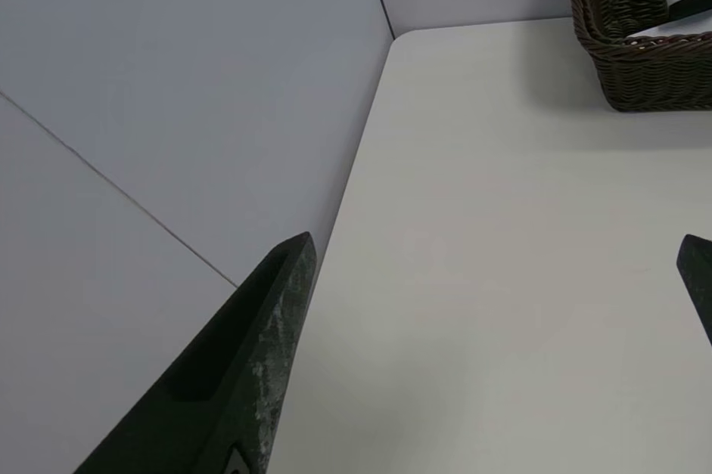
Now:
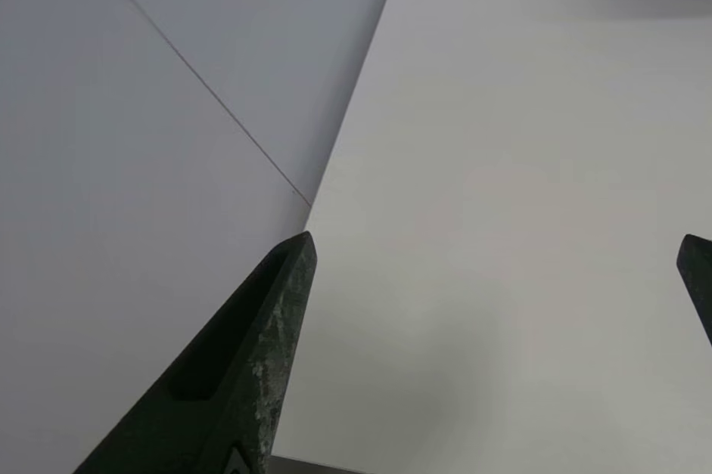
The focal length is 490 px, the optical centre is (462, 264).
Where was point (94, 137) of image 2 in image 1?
[71, 326]
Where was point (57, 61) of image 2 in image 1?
[38, 265]
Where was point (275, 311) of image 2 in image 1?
on the gripper
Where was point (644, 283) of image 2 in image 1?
[602, 406]
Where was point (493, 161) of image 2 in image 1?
[456, 284]
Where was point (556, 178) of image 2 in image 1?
[516, 300]
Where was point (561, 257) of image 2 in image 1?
[525, 382]
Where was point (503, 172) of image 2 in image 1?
[466, 296]
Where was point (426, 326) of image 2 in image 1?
[399, 459]
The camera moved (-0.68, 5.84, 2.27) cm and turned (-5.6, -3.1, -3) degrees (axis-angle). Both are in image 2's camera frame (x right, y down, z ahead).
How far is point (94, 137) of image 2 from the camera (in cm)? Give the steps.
In image 1: (71, 326)
Lens distortion: small
Without the rotation = (71, 326) rotated by (5.6, 3.1, 3) degrees = (113, 257)
Shift in y = 257 - 137 = 120 px
Pixels from centre = 257 - 264 = -7 px
Depth = (focal length * move down - pixels from centre * move ahead) / shift = (490 * 5.84 - (-7) * 2.27) / 120 = (2861.6 - (-15.89)) / 120 = 2877.49 / 120 = 24.0 cm
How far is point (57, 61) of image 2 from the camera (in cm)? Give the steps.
In image 1: (38, 265)
Lens distortion: small
Without the rotation = (38, 265) rotated by (5.6, 3.1, 3) degrees = (81, 197)
Shift in y = 197 - 61 = 136 px
Pixels from centre = 197 - 264 = -67 px
Depth = (focal length * move down - pixels from centre * move ahead) / shift = (490 * 5.84 - (-67) * 2.27) / 136 = (2861.6 - (-152.09)) / 136 = 3013.69 / 136 = 22.2 cm
